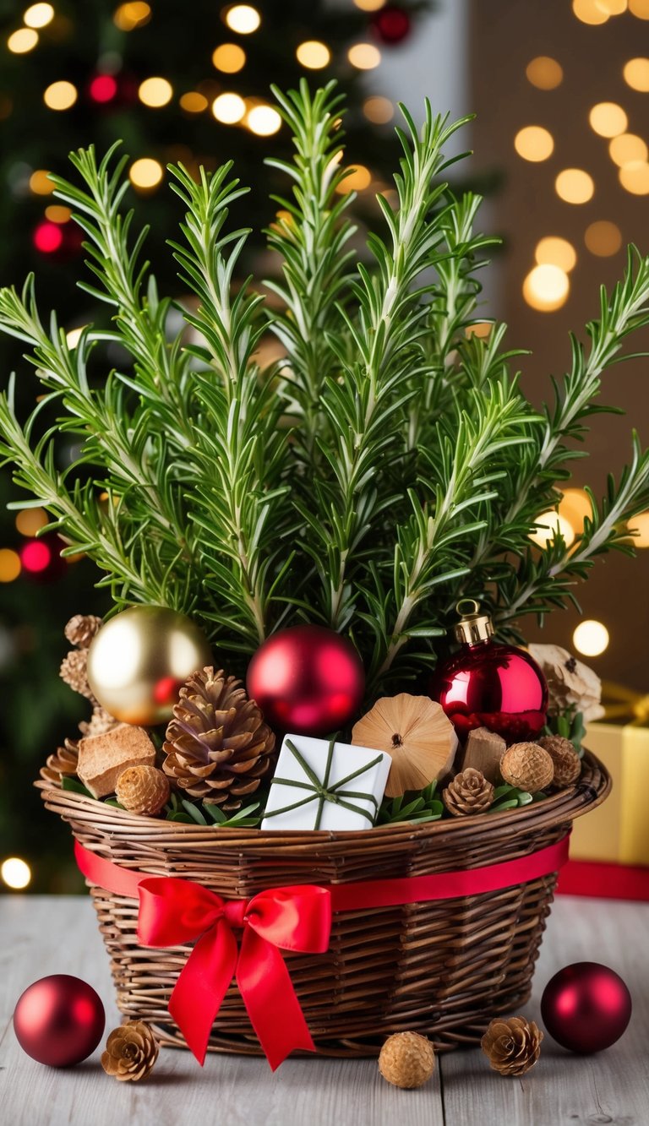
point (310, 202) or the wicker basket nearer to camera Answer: the wicker basket
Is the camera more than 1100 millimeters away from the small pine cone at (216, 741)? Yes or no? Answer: no
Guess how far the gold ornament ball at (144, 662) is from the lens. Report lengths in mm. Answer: approx. 890 millimeters
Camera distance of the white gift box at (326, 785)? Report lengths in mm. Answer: approx. 832 millimeters
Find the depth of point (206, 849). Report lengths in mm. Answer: approx. 812 millimeters
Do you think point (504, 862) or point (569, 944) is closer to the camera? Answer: point (504, 862)
